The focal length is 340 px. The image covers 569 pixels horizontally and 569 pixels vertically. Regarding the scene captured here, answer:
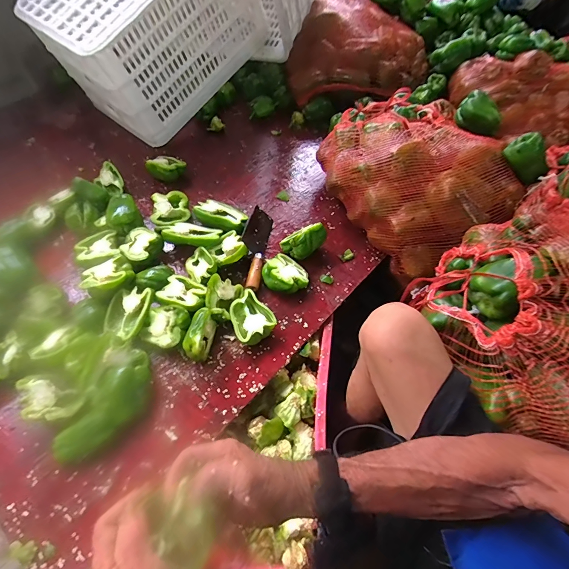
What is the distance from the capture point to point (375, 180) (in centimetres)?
69.8

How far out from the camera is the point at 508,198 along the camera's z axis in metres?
0.679

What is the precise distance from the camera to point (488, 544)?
1.010ft

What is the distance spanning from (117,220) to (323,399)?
1.855ft

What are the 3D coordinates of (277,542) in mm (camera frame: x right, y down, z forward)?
(-11, 384, 502)

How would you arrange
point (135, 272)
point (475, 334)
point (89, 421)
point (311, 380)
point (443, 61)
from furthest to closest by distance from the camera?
point (443, 61), point (135, 272), point (311, 380), point (89, 421), point (475, 334)

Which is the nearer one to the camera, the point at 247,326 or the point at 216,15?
the point at 247,326

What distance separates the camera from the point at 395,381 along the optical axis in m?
0.432

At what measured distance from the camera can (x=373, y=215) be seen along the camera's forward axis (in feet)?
2.360

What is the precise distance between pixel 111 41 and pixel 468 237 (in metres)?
0.825

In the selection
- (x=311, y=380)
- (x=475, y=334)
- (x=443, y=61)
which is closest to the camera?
(x=475, y=334)

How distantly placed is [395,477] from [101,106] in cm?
114.9

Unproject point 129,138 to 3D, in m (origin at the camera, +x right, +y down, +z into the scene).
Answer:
(-0.440, -0.414, 0.958)

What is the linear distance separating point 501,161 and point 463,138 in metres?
0.089

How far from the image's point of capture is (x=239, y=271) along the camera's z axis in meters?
0.727

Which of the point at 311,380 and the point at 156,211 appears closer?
the point at 311,380

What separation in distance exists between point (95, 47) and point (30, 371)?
0.659 meters

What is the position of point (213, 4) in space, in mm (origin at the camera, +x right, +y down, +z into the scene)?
(-175, -684, 825)

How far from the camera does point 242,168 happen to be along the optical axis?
0.915 meters

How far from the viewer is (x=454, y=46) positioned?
95.3 cm

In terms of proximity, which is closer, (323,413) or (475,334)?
(475,334)

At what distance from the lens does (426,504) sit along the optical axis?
334mm

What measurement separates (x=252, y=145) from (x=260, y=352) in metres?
0.628
